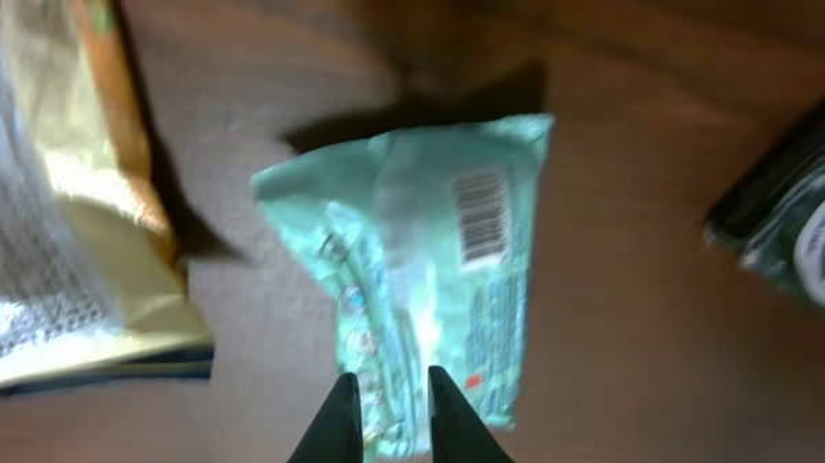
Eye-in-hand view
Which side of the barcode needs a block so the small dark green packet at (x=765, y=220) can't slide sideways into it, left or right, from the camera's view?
right

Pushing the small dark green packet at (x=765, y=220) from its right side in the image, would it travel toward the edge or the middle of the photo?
the middle

